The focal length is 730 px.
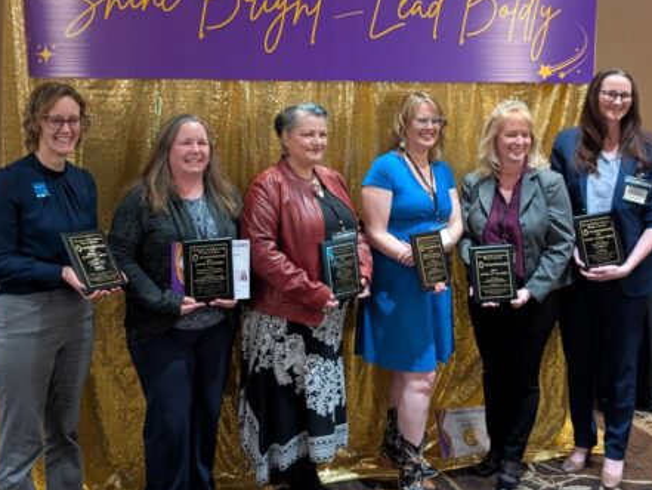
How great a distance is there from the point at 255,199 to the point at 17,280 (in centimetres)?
82

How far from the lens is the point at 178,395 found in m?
2.57

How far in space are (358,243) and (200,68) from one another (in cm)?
88

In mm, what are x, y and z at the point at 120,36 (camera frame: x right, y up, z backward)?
(-739, 749, -2589)

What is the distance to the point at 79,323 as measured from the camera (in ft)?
7.81

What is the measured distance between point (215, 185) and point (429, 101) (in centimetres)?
86

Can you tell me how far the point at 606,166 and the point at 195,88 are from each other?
1648 millimetres

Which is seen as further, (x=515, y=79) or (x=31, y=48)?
(x=515, y=79)

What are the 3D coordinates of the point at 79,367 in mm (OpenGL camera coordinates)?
(-812, -402, -2435)

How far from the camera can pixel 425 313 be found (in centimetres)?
277

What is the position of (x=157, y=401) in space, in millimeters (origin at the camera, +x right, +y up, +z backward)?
(-585, -542, -2572)

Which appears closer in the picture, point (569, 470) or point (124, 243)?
point (124, 243)

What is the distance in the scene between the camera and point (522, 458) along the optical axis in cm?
321

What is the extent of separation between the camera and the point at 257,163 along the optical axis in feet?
9.45

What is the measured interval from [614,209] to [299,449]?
1545 mm

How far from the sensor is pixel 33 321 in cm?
224

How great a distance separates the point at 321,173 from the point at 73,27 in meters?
1.02

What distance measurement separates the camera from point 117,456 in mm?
2897

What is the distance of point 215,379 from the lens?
8.66 ft

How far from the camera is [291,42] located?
2.78m
